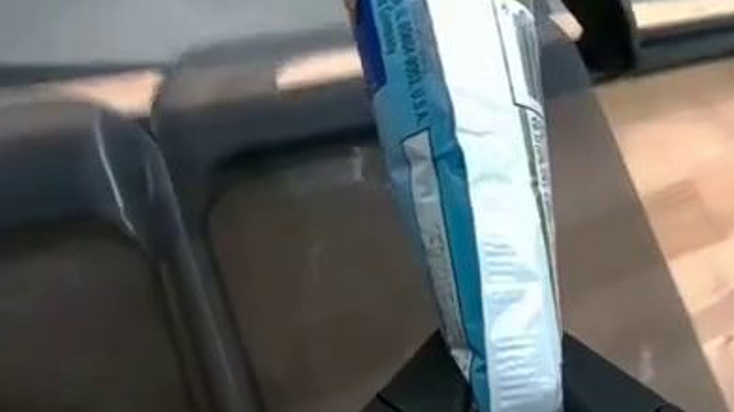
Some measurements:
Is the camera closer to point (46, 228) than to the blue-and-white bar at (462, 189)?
no
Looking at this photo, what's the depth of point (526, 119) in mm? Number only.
81
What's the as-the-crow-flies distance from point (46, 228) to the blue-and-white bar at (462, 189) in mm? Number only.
191
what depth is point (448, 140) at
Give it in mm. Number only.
80
